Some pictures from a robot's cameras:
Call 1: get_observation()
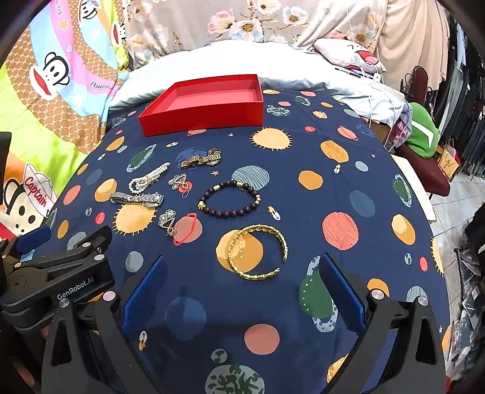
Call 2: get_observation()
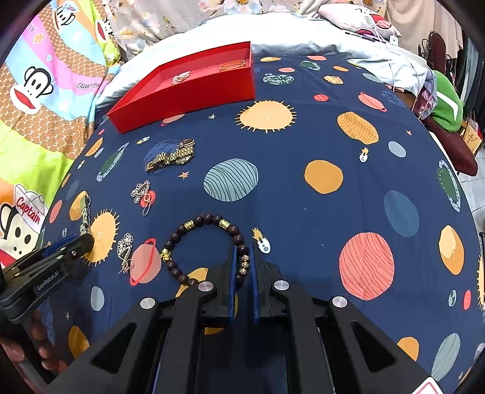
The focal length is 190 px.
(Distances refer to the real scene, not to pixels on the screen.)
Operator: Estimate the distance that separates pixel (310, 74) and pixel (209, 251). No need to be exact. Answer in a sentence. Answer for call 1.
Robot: I get 654 mm.
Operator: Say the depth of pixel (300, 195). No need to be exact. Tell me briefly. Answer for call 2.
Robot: Looks like 143 mm.
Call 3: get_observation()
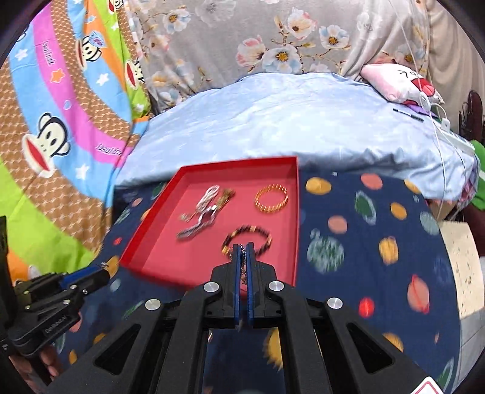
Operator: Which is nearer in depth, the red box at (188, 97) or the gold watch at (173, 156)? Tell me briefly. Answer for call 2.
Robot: Going with the gold watch.
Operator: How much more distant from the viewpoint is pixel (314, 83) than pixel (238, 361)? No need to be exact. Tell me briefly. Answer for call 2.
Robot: 147 mm more distance.
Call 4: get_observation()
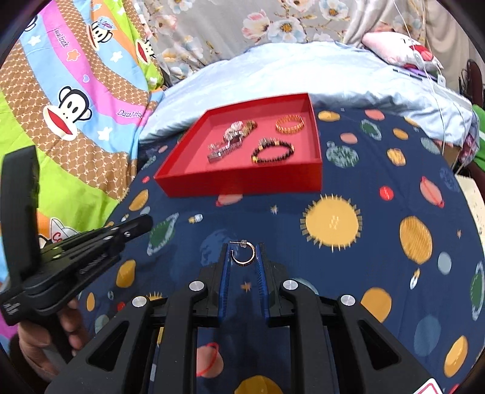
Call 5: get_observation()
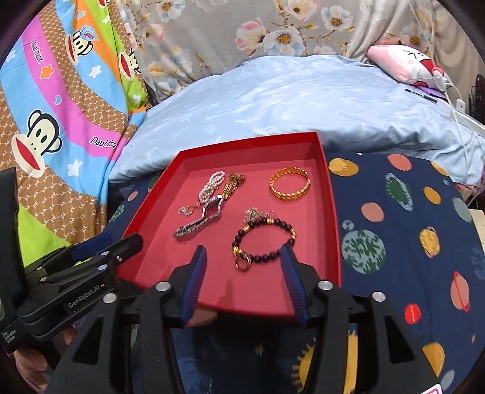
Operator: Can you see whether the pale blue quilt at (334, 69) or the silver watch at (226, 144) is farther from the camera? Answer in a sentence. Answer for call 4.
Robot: I'd go with the pale blue quilt.
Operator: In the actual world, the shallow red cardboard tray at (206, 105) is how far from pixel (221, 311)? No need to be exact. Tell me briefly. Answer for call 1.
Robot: Somewhere around 303 mm.
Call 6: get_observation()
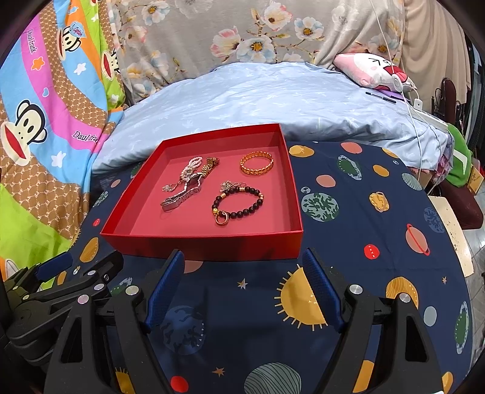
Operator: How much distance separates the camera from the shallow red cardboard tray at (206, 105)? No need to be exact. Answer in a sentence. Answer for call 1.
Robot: It's about 288 mm away.
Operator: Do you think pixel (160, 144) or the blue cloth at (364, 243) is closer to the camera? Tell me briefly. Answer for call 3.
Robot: Should be the blue cloth at (364, 243).
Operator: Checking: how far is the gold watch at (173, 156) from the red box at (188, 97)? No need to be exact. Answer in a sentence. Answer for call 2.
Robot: I'd say 98 mm.
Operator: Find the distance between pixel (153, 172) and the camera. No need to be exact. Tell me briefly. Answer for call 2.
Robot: Estimated at 192 mm.
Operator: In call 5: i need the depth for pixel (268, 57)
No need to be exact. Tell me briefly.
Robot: Estimated at 769 mm.
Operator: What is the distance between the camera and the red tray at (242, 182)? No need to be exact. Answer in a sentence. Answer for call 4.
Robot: It's 236 mm away.
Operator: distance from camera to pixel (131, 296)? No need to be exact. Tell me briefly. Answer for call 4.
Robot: Close to 200 mm.
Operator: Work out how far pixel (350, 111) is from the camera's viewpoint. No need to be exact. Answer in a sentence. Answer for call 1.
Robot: I'd say 397 mm.
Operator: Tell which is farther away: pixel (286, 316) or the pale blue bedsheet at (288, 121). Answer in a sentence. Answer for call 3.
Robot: That would be the pale blue bedsheet at (288, 121).
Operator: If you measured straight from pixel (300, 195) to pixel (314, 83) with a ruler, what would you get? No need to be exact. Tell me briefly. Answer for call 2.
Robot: Around 214 mm.
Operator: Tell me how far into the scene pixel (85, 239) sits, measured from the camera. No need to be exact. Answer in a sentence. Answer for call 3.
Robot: The camera is 356 mm from pixel (85, 239).
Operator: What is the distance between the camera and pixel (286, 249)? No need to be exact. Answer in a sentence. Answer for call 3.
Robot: It's 245 mm away.
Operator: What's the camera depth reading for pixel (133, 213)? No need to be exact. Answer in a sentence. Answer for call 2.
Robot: It's roughly 166 mm from the lens.
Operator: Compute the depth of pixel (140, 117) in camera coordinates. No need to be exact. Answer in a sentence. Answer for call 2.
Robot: The camera is 239 mm from pixel (140, 117).
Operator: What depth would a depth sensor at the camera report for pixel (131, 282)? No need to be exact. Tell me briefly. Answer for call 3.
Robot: About 250 mm from the camera.
